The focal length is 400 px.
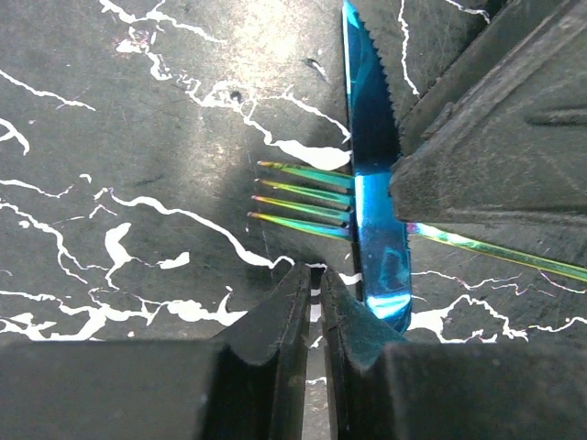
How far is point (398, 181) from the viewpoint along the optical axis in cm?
9.4

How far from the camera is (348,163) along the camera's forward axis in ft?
0.470

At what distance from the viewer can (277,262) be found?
0.490 ft

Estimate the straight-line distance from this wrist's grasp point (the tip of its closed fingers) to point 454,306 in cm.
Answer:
6.1

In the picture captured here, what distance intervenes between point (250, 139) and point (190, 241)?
0.043 m

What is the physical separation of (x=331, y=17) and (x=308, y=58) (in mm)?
15

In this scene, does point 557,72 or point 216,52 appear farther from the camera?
point 216,52

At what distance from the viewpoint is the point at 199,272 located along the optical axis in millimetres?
148

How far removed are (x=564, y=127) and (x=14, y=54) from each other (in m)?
0.156

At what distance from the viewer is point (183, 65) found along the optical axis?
0.133m

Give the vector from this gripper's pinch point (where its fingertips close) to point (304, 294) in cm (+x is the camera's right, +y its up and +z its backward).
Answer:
(-0.4, -0.4, 2.5)

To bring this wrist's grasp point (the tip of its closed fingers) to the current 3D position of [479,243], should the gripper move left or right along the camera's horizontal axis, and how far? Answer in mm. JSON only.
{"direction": "right", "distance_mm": 66}

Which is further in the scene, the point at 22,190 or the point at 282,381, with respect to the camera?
the point at 22,190

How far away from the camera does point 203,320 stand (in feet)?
0.499

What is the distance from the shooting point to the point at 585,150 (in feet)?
0.248

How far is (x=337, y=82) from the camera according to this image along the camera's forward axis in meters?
0.137

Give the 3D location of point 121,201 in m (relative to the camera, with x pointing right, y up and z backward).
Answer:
(-0.059, 0.006, -0.141)

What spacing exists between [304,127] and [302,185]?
0.020 metres

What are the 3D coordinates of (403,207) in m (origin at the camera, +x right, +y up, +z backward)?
(0.027, 0.003, -0.096)

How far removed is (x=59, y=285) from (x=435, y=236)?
0.140 metres

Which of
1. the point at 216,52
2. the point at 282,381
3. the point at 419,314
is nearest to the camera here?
the point at 282,381

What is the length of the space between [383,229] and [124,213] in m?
0.093

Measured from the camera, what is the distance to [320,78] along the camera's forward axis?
136 mm

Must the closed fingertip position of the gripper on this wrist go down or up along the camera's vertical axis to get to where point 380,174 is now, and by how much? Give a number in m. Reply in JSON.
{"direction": "up", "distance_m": 0.036}

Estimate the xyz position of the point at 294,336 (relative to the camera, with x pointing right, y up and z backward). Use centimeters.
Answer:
(0.0, -2.8, -9.4)

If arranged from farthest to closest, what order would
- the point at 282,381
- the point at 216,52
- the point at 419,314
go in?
the point at 419,314
the point at 216,52
the point at 282,381

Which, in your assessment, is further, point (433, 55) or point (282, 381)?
point (433, 55)
